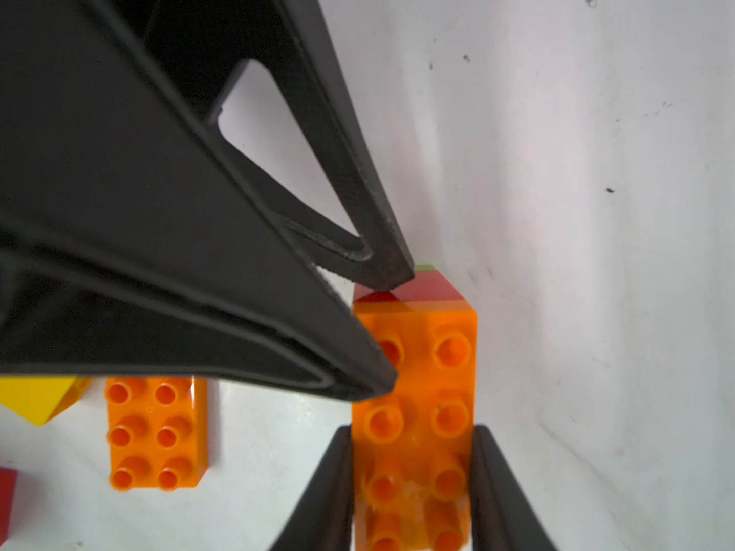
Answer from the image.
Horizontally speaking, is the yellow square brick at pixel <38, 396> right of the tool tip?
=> No.
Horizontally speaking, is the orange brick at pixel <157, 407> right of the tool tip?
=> No.
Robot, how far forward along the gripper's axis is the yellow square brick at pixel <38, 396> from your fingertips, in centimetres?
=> About 2.3 centimetres along the axis.
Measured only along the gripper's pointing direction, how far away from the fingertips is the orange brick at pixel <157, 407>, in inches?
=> Around 1.1 inches to go.
